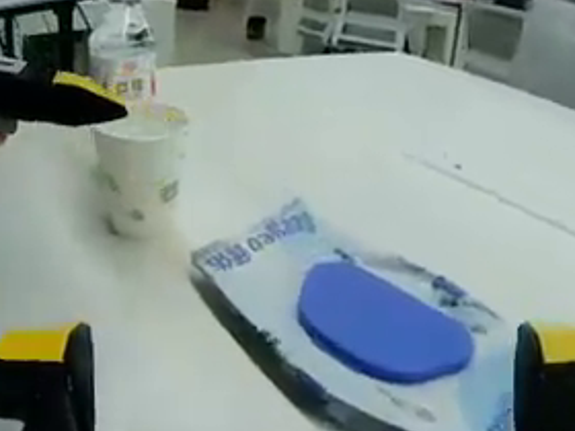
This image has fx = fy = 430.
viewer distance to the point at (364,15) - 266.3 centimeters
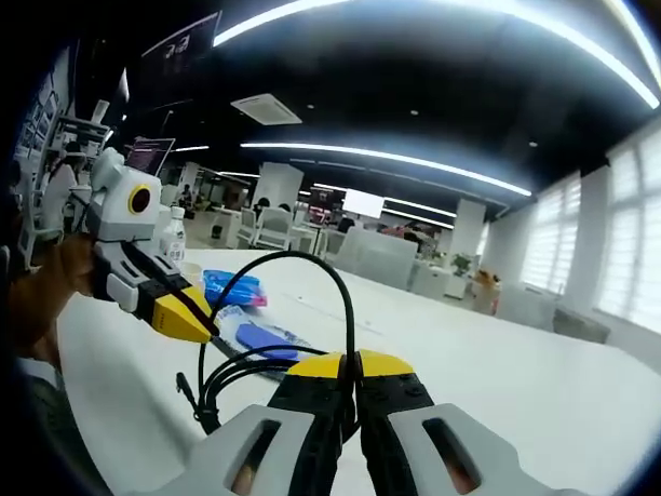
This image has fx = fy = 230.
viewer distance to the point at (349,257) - 134.9 centimeters
